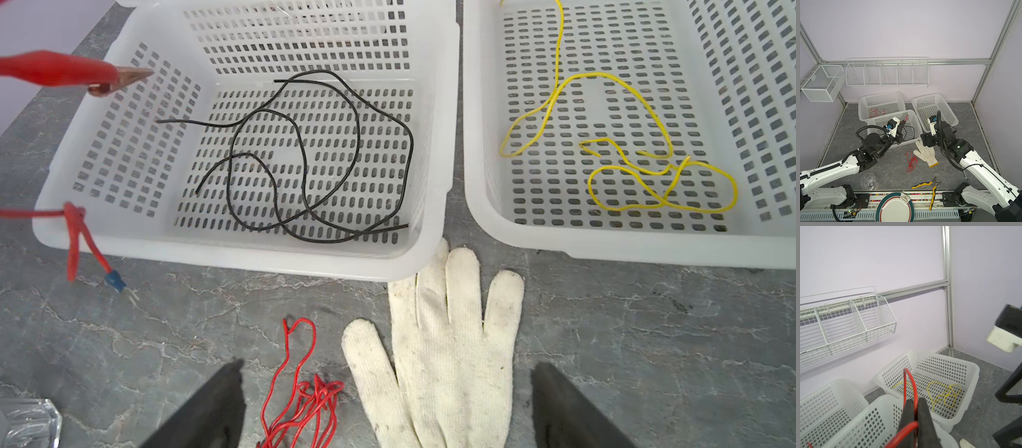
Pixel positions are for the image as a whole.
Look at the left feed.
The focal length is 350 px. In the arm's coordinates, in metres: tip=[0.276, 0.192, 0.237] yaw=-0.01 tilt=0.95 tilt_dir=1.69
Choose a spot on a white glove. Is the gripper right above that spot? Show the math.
White glove: pixel (444, 358)
Going straight down, the gripper lands at: (431, 376)
Offset right in the image ≈ 0.012 m
Offset up in the image ≈ 0.013 m
Image right, in the arm's axes = (cos(yaw), sin(yaw)) = (cos(-0.01), sin(-0.01)) = (1.000, -0.010)
Image up, in the arm's axes = (-sin(yaw), cos(yaw)) = (0.010, 1.000)
Move = offset right × image right + offset up × image up = 0.012 × (1.000, -0.010) + 0.013 × (0.010, 1.000) = (0.012, 0.013) m
New position = tip + move = (0.276, 0.192) + (0.012, 0.013) = (0.288, 0.205) m
Length of the move = √(0.012² + 0.013²) = 0.018 m
Lined up (within 0.02 m)? 0.018 < 0.02, so yes
